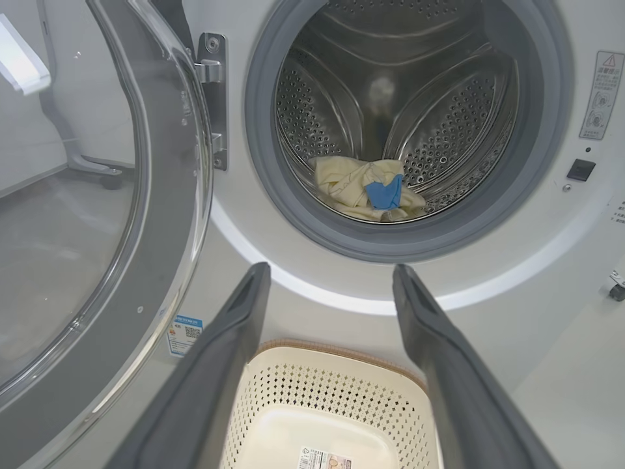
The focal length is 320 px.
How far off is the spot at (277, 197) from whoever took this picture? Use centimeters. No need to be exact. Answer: 39 cm
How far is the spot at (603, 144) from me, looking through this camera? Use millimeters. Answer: 293 mm
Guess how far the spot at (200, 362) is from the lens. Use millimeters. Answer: 73 mm
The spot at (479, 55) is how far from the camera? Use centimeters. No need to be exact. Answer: 51 cm
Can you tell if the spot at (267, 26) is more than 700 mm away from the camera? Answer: No
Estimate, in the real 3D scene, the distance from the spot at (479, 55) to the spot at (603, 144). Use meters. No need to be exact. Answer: 0.30 m
